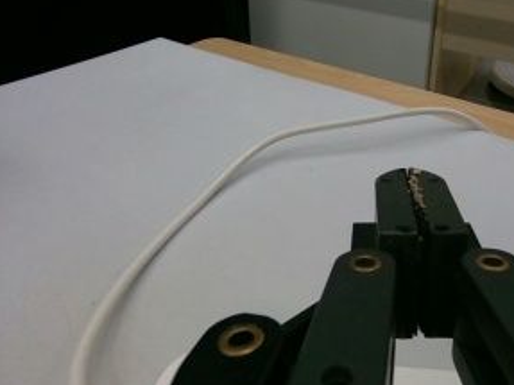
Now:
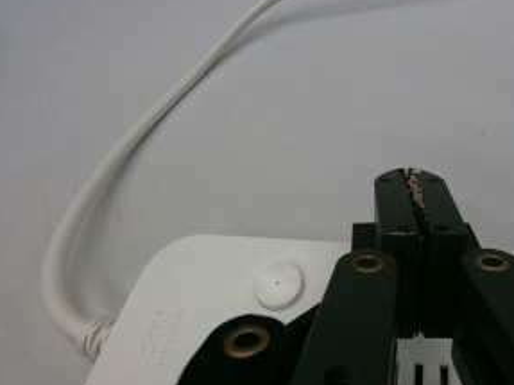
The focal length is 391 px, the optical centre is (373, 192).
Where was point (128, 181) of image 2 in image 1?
[138, 296]
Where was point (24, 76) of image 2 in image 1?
[51, 193]
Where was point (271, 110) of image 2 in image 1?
[260, 238]
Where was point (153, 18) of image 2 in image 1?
[165, 147]
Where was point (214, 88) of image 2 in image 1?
[214, 215]
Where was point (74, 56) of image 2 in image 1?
[96, 177]
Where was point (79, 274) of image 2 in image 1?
[93, 379]
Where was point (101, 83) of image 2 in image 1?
[118, 203]
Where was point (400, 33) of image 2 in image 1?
[367, 176]
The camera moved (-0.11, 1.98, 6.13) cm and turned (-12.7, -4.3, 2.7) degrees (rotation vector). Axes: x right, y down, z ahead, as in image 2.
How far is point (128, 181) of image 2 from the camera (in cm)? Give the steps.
Match in image 1: (138, 296)
Lens distortion: small
Without the rotation = (138, 296) rotated by (12.7, 4.3, -2.7) degrees = (186, 214)
Disparity in x = 186 − 128 = 58 px
Pixels from centre = 186 − 373 = -187 px
Depth = (focal length × move right − pixels from centre × move ahead) / disparity = (391 × (-0.11) − (-187) × 6.13) / 58 = (-43.01 − (-1146.31)) / 58 = 1103.3 / 58 = 19.0 cm
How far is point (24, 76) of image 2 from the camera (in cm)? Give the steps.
Match in image 1: (51, 193)
Lens distortion: small
Without the rotation = (51, 193) rotated by (12.7, 4.3, -2.7) degrees = (90, 122)
Disparity in x = 90 − 24 = 66 px
Pixels from centre = 90 − 373 = -283 px
Depth = (focal length × move right − pixels from centre × move ahead) / disparity = (391 × (-0.11) − (-283) × 6.13) / 66 = (-43.01 − (-1734.79)) / 66 = 1691.78 / 66 = 25.6 cm
